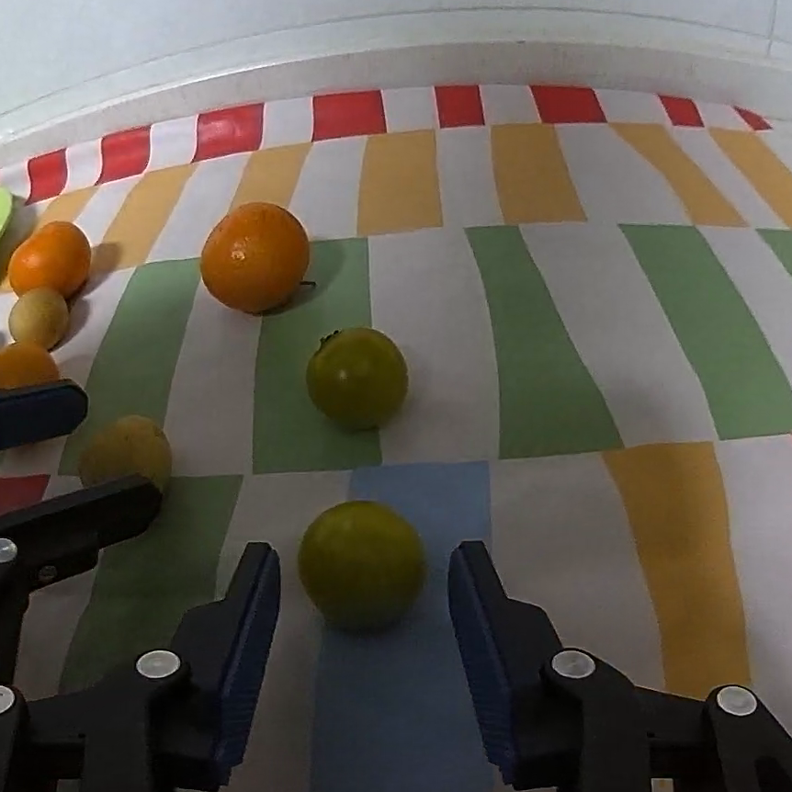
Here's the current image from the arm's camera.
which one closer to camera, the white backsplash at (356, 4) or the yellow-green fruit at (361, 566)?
I'd say the yellow-green fruit.

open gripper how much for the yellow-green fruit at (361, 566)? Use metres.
Roughly 0.028 metres.

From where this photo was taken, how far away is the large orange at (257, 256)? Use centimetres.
It's 18.4 centimetres away.

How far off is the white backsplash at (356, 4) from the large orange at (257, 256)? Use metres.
Approximately 0.217 metres.

